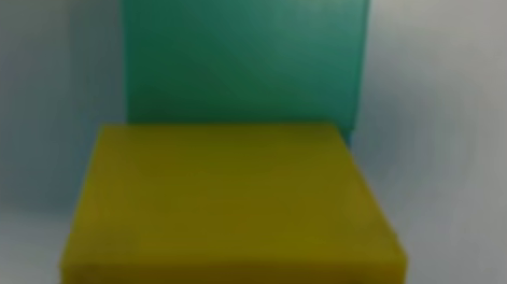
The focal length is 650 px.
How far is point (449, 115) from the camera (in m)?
0.17
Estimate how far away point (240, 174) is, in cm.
10.9
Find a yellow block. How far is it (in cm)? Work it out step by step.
Pixel: (235, 260)
Edges: (61, 264), (405, 264)
Span in pixels = 405 - 61 = 344 px
True span: about 4.8 cm
Distance = focal length * true span / span in pixels = 650 * 4.8 / 344 = 9.1 cm
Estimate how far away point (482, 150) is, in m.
0.17
